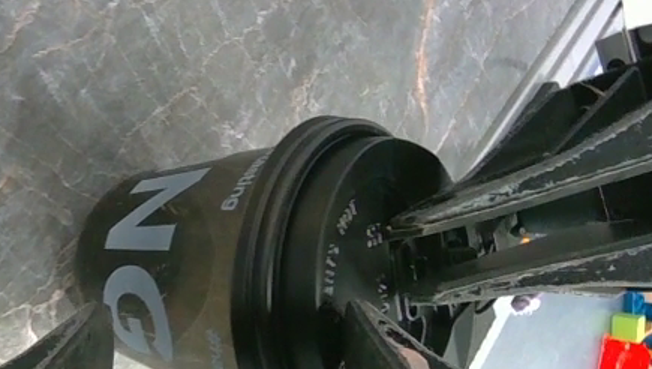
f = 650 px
- How far away from the viewer does the spot at pixel (633, 168) sit, in centimeters? Digits only.
= 15.4
- How far into the scene is the spot at pixel (146, 24), counting from the camera, in centimeters? Digits only.
= 23.1
- Which has the larger depth value, the spot at pixel (263, 72) or the spot at pixel (637, 312)?
= spot at pixel (637, 312)
- ok so the spot at pixel (415, 260) and the spot at pixel (68, 225), which one is further away from the camera in this shot
= spot at pixel (68, 225)
- I want to know how far the spot at pixel (146, 24) is from the spot at pixel (415, 260). Measure in centimeters. Digits only.
= 13.1
- Guess how far the spot at pixel (520, 186) is from the lens. Measure in centimeters. Digits only.
= 15.9
- Not the pixel distance, the real one: how far is the spot at pixel (520, 186) from the spot at pixel (263, 72), in centimeters? Digits only.
= 15.0
